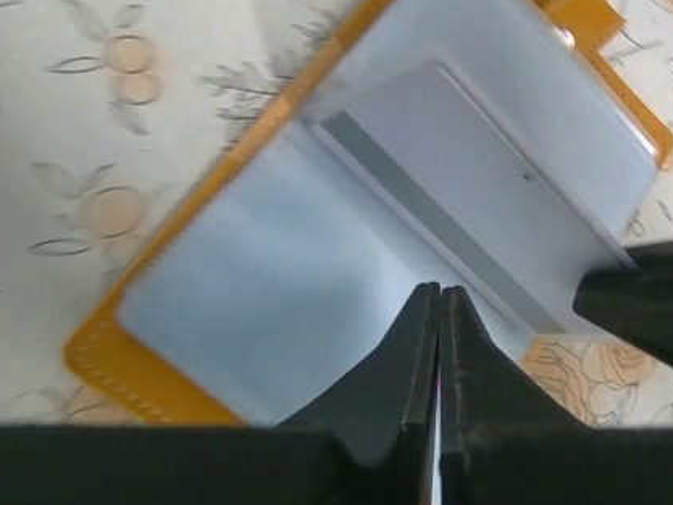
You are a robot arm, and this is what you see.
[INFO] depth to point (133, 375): 16.4 centimeters
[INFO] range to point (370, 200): 16.6 centimeters
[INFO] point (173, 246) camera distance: 16.5 centimeters
